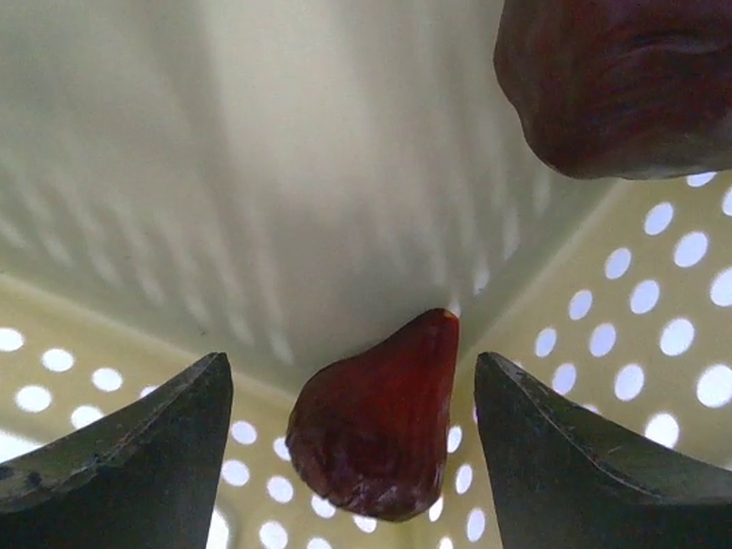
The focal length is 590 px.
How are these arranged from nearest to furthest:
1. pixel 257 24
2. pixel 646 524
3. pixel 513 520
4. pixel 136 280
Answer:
1. pixel 646 524
2. pixel 513 520
3. pixel 257 24
4. pixel 136 280

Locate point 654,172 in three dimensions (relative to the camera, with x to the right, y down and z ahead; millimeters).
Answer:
(58, -20, 121)

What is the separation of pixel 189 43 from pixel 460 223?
87 millimetres

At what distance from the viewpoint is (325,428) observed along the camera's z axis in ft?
0.57

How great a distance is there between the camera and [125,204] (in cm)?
16.7

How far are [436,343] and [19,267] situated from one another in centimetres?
12.8

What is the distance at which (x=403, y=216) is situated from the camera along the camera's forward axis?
172mm

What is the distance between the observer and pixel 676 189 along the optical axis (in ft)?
0.46

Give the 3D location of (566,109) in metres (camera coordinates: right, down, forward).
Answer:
(0.039, -0.032, 0.118)

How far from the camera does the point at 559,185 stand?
0.548 ft

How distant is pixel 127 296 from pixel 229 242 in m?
0.04

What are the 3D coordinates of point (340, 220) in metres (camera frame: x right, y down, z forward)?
(-0.007, -0.015, 0.172)

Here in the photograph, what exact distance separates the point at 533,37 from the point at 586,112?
0.064 feet

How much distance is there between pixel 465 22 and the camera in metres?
0.14

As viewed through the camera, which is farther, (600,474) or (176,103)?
(176,103)

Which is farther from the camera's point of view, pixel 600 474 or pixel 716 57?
pixel 716 57

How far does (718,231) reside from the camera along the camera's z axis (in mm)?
127

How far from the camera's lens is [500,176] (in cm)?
16.6

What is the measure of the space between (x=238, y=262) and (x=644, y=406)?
0.12m

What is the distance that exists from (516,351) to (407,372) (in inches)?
1.27

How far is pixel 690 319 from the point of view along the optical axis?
124mm

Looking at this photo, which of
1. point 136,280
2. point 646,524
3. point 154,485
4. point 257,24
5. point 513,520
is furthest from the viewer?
point 136,280

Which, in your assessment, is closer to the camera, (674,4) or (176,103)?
(674,4)
